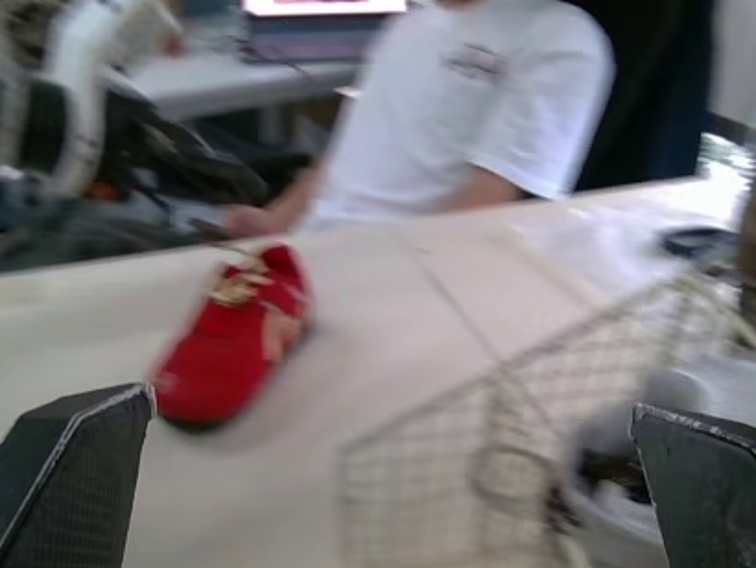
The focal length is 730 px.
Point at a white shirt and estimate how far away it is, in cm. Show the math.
Pixel: (496, 83)
Opposite edges: (438, 8), (462, 191)
Apparent span = √((462 - 438)² + (191 - 8)²) = 185 px
Actual span ≈ 25.7 cm
Depth = focal length · actual span / apparent span = 730 · 25.7 / 185 = 101.4 cm
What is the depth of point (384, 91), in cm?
106.0
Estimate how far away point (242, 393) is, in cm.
47.4
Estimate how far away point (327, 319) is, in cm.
55.2
